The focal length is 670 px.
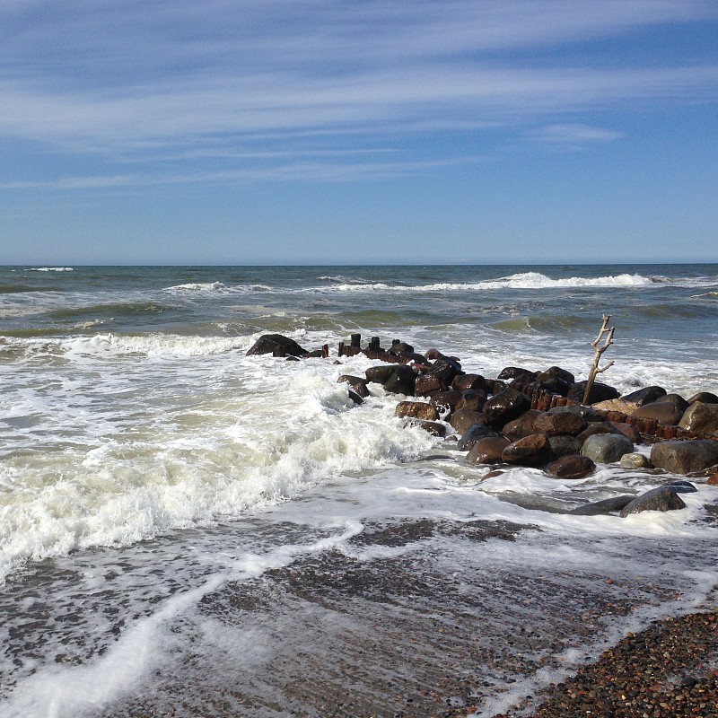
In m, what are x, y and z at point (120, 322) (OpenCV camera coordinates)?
(-7.46, -1.14, 21.08)

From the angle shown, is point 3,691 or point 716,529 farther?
point 716,529

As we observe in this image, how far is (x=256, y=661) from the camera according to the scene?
358cm

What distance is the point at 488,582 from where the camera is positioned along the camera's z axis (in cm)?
448

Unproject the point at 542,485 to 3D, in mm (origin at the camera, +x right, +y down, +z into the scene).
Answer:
(1860, 1287, 6824)

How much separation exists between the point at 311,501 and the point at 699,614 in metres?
3.42

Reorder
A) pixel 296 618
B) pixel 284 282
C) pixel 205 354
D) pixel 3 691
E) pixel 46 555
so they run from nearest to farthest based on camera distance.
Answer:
1. pixel 3 691
2. pixel 296 618
3. pixel 46 555
4. pixel 205 354
5. pixel 284 282

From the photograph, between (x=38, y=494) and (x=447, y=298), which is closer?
(x=38, y=494)

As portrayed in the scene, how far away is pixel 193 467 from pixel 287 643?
3.46 meters

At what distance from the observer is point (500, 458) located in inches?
299

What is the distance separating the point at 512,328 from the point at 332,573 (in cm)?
1784

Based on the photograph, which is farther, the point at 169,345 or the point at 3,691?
the point at 169,345

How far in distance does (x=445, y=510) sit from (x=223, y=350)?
10516 mm

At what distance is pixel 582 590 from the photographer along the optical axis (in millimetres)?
4367

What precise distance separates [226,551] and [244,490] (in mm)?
1342

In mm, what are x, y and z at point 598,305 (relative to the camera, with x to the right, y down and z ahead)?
(10808, -2413, 30422)

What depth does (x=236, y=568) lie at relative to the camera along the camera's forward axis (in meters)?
4.73

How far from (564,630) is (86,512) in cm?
391

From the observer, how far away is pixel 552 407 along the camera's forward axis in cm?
986

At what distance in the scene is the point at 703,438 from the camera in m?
8.32

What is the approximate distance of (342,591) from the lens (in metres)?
4.39

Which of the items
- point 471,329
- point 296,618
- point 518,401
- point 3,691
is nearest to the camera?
point 3,691

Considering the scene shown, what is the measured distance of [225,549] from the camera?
510 cm
